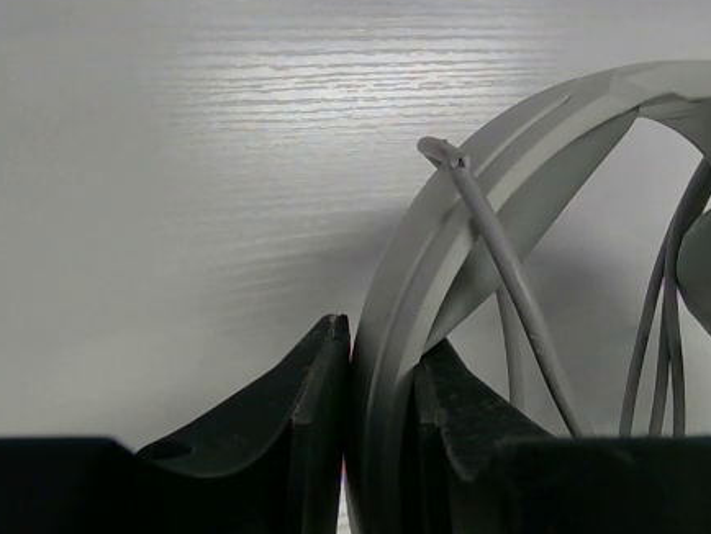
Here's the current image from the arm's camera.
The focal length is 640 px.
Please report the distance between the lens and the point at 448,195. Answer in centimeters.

12.1 cm

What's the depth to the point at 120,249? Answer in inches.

9.0 in

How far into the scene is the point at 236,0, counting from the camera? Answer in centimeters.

23.5 cm

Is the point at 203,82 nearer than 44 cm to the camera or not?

Yep

